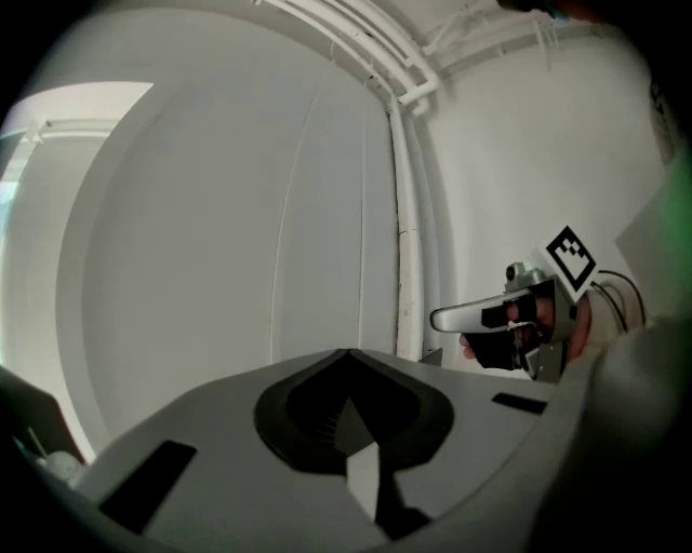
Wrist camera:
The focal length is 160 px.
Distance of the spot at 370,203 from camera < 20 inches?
No
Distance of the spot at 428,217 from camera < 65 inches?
Yes
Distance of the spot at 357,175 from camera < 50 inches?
Yes
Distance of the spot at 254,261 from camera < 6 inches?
No
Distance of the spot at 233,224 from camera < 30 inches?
Yes
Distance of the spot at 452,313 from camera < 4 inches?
No
